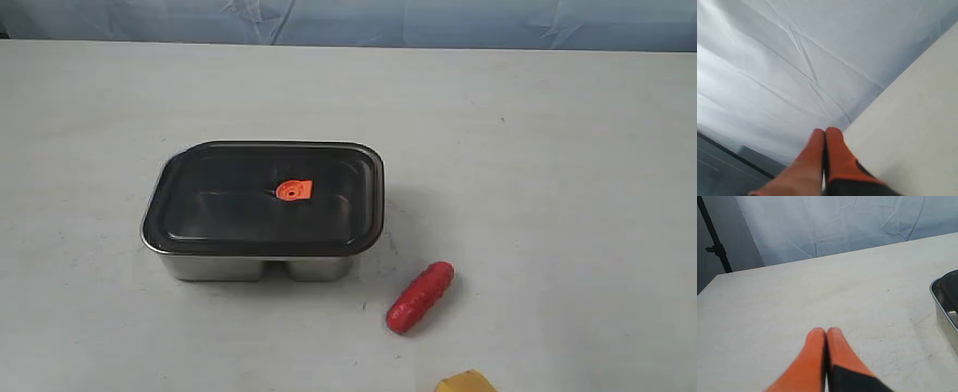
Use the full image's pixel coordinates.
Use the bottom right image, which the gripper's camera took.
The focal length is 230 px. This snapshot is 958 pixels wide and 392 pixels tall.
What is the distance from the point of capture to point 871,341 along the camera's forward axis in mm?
385

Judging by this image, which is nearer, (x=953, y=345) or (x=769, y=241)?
(x=953, y=345)

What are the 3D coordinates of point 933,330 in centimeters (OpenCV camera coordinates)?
(16.6, 5.7, 38.0)

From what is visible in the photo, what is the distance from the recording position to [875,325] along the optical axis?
41.5 centimetres

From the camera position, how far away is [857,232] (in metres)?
0.73

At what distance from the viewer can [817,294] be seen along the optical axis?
0.54 meters

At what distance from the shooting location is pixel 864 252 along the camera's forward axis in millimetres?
676

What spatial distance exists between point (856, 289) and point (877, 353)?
0.610 feet

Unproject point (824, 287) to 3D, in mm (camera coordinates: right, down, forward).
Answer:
(-8, -15, 553)

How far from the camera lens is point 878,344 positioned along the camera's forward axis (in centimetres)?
37.8

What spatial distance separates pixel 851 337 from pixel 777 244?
49.1 centimetres

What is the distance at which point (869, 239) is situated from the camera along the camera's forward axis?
748 millimetres

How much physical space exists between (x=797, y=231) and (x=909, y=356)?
53.8 cm

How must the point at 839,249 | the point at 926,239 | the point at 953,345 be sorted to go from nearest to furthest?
the point at 953,345 → the point at 926,239 → the point at 839,249

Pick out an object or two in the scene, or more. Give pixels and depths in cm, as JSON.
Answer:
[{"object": "black stand pole", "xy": [711, 232], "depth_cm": 73.0}]

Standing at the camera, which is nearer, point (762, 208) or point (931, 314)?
point (931, 314)

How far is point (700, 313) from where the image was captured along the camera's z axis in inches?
22.38

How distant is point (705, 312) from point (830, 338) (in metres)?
0.55
